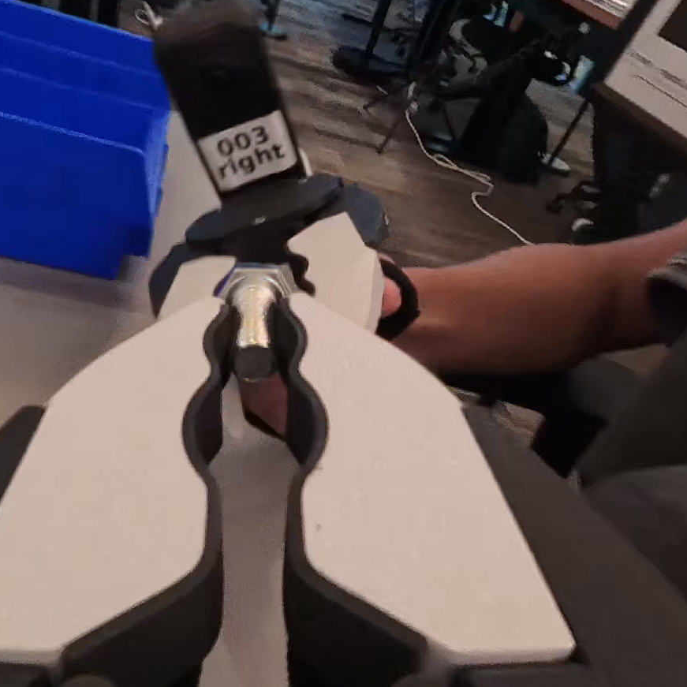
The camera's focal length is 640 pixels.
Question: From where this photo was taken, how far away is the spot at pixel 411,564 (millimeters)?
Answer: about 73 millimeters

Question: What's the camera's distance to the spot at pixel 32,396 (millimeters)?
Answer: about 319 millimeters

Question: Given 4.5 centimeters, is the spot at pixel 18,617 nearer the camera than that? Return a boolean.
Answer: false

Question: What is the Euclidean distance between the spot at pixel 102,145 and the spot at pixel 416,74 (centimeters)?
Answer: about 341.2 centimeters

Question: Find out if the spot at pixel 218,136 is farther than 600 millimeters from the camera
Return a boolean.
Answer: false

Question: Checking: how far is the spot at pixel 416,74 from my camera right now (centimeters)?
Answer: about 346.2 centimeters

